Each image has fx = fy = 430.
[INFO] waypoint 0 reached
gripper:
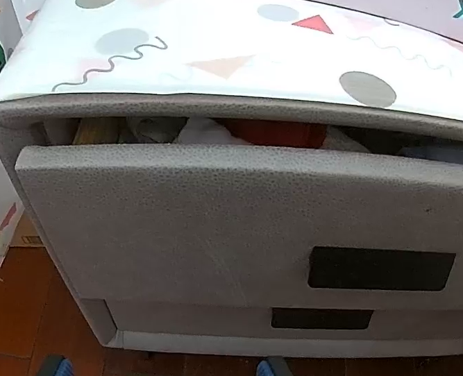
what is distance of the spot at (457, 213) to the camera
Estimated at 23.1 cm.

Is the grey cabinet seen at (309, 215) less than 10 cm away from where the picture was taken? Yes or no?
No.

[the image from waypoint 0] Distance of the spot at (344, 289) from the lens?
Around 29.0 cm.

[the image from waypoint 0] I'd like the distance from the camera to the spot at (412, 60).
Approximately 24.3 cm.

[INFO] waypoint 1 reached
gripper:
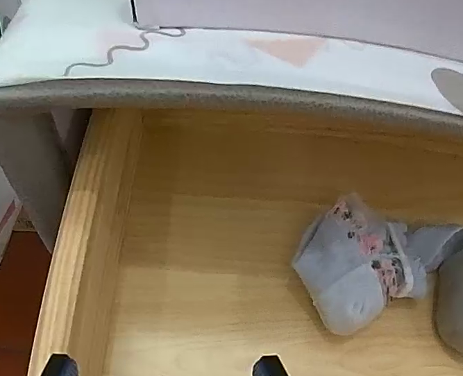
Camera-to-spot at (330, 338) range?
Close to 24.1 cm.

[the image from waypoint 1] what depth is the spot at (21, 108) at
I'd say 15.4 cm.

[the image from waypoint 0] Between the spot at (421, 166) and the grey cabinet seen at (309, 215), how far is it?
My estimate is 7.0 cm.

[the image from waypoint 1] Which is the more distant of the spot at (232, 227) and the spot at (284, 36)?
It's the spot at (232, 227).

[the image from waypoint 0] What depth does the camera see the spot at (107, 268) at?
27.9 cm from the camera.

